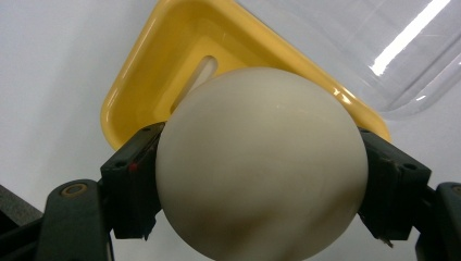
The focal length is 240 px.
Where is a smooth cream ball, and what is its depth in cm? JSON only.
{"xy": [261, 174], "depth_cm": 7.0}
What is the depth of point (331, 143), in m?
0.071
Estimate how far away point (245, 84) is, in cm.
7.2
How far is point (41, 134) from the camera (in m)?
0.171
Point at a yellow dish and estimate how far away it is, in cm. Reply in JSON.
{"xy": [196, 29], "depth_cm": 12.9}
